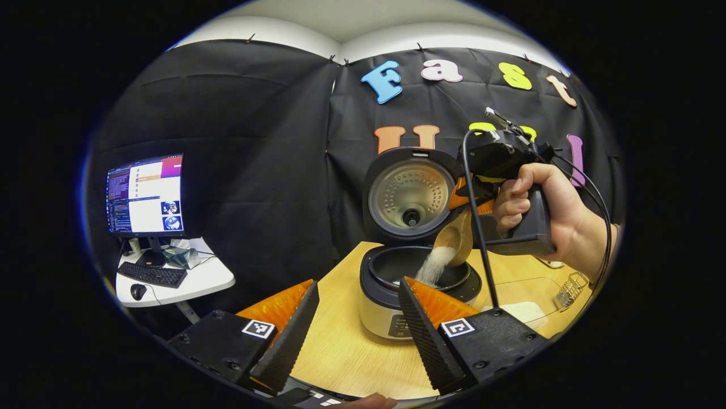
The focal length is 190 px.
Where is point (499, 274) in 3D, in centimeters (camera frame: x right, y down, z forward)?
(45.6, 25.6, 42.4)

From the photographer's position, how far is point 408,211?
386mm

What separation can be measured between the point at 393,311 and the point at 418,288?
0.401 feet

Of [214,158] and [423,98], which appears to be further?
[423,98]

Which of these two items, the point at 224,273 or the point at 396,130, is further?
the point at 396,130

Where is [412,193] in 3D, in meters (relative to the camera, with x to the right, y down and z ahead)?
(0.107, -0.029, 0.369)

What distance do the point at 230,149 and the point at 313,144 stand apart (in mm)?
425

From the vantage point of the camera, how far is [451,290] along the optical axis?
0.212 meters

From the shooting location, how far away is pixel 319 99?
831mm

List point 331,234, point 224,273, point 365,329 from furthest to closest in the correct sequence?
1. point 331,234
2. point 224,273
3. point 365,329

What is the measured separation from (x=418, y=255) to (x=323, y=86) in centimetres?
109.7

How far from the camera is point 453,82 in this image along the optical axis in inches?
22.88

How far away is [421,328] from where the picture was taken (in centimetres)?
7.7

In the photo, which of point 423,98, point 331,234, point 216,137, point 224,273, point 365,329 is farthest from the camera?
point 331,234

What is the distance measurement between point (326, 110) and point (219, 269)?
3.266 ft

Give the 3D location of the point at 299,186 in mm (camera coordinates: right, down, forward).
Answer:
(-305, -107, 834)

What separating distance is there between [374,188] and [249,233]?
2.111 feet

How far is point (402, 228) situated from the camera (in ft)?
1.287

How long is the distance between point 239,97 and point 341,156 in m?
0.632

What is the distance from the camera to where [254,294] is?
0.688 metres

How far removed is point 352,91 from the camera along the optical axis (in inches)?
33.73

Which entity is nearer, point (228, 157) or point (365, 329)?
point (365, 329)

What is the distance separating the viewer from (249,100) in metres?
0.560
